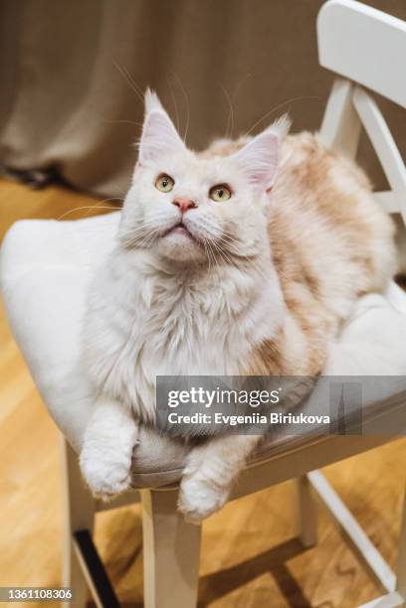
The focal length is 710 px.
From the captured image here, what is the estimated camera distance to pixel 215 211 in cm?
69

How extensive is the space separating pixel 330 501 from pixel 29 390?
0.76 m

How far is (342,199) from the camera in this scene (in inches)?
40.8

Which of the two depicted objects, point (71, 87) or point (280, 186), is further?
point (71, 87)

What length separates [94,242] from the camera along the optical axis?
103cm

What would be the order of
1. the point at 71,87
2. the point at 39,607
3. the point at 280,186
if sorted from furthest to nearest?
the point at 71,87, the point at 39,607, the point at 280,186

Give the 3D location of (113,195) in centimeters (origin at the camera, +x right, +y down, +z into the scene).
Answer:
(-26, -32, 210)

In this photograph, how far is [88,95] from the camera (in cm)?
213

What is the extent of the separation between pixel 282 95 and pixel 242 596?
1.20 meters

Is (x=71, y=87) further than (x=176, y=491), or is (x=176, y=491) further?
(x=71, y=87)

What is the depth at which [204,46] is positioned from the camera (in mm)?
1893

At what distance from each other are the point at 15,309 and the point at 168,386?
0.94 feet

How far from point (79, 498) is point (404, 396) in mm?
607

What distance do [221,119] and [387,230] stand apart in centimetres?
102

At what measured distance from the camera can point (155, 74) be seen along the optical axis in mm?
2037

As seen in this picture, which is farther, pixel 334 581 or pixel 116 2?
pixel 116 2

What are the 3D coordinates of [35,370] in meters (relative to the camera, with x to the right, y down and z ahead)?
(-0.20, 0.08, 0.86)

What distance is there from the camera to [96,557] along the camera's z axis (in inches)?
46.7

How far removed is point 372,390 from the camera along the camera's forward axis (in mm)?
832

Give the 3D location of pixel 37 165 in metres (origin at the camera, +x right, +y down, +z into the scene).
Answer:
(-0.53, -0.44, 2.25)

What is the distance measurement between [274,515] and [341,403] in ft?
2.42

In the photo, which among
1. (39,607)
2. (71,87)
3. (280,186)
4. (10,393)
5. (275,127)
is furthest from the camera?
(71,87)

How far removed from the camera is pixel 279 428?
0.79m
